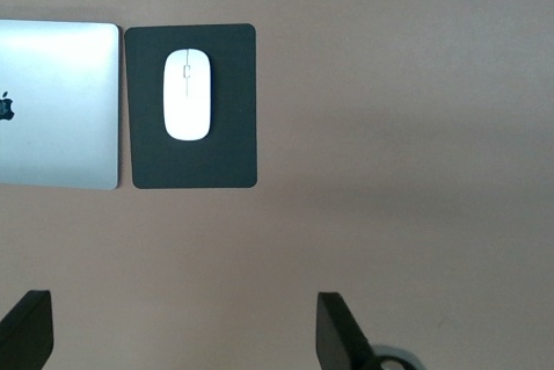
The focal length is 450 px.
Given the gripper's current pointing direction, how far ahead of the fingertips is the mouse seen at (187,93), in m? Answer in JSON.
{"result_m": 0.404}
